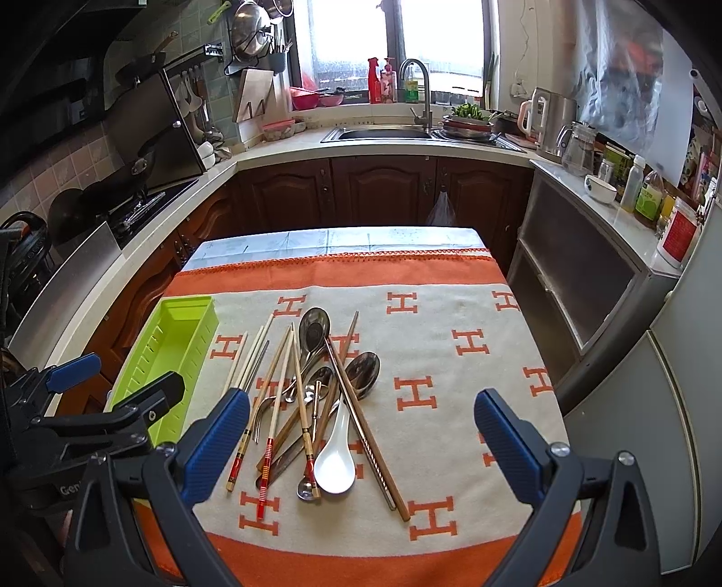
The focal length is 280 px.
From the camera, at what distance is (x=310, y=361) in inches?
13.56

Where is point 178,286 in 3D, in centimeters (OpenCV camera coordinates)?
(-38.3, -5.2, 48.6)

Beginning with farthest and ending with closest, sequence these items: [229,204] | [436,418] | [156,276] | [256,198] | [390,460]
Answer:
[256,198], [229,204], [156,276], [436,418], [390,460]

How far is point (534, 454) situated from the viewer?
0.216 feet

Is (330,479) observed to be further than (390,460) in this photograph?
No

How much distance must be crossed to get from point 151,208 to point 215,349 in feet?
1.989

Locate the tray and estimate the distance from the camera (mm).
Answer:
(169,357), 357 mm

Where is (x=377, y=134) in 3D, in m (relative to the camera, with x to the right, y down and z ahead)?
(0.064, -0.741, 0.989)

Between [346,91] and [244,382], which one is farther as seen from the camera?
[346,91]

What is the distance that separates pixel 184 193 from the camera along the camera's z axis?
64.7 cm

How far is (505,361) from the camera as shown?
33.2cm

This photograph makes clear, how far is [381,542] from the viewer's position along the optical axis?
19.5 cm

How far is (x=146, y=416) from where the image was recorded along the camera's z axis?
0.310 ft

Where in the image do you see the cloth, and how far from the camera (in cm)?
(451,375), 32.6 cm

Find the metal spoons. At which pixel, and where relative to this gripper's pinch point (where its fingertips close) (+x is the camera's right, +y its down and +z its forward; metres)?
(315, 328), offset (-0.063, -0.014, 0.234)

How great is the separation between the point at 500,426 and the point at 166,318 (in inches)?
19.56

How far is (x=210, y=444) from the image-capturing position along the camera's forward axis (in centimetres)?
7.3

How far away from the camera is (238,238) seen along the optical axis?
60.7cm

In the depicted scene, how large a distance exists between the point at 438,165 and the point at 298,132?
2.431 feet

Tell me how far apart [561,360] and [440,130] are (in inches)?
40.85

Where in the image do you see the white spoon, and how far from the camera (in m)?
(336, 456), 0.259 m
